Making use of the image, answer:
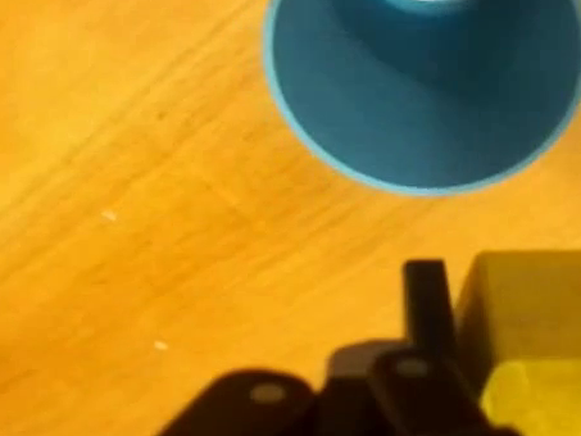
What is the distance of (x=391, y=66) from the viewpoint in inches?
10.97

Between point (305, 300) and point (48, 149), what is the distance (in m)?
0.119

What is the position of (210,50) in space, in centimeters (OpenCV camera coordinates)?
(-2.6, -5.7, 32.9)

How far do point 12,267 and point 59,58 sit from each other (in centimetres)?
11.2

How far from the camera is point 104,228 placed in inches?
15.46

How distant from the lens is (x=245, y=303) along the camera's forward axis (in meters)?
0.406

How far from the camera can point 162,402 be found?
45.8cm

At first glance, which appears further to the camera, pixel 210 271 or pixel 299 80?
pixel 210 271

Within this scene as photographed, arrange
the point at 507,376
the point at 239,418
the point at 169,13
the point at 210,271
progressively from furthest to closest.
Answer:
the point at 210,271 → the point at 169,13 → the point at 507,376 → the point at 239,418

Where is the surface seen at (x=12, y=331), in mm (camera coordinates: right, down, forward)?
(-124, 51, 440)

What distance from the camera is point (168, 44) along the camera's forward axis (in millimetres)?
330

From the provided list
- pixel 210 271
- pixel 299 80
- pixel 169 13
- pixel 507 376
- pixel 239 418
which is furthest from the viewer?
pixel 210 271

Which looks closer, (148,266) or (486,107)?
(486,107)

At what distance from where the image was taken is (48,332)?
43.6 cm

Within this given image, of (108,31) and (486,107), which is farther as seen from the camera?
(108,31)

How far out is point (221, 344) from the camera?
42.5 cm

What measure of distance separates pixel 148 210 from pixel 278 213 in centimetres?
5.2

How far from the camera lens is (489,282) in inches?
6.25

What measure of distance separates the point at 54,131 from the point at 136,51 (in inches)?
2.12

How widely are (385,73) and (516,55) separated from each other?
3.9cm

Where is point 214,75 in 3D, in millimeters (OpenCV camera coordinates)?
(-26, -50, 337)

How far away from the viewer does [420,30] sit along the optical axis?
0.291m
